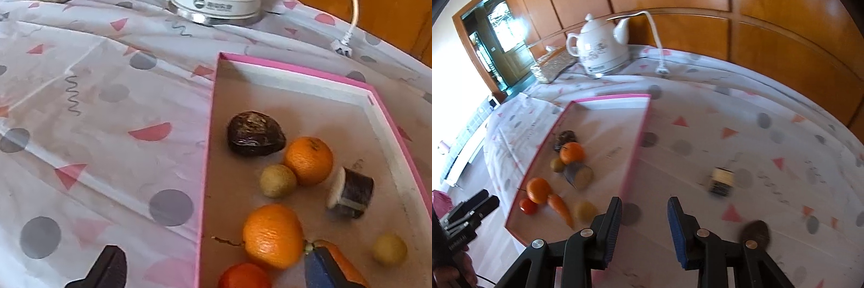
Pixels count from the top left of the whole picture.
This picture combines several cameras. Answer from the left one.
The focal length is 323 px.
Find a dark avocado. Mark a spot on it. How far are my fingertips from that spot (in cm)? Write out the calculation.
Where the fingertips would meet: at (214, 249), depth ≈ 13.1 cm
Dark avocado: at (255, 133), depth ≈ 25.0 cm
Ahead = object depth - fingertip depth = 25.0 - 13.1 = 11.9 cm
Right of the fingertips ≈ 3.2 cm
Down from the fingertips ≈ -6.0 cm
Straight-line distance = sqrt(ahead^2 + right^2 + down^2) = sqrt(11.9^2 + 3.2^2 + (-6.0)^2) = 13.7 cm
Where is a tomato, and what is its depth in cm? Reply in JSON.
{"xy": [244, 285], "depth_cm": 16.4}
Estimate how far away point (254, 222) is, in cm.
18.4
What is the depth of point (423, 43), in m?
0.453
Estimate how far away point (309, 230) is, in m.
0.224
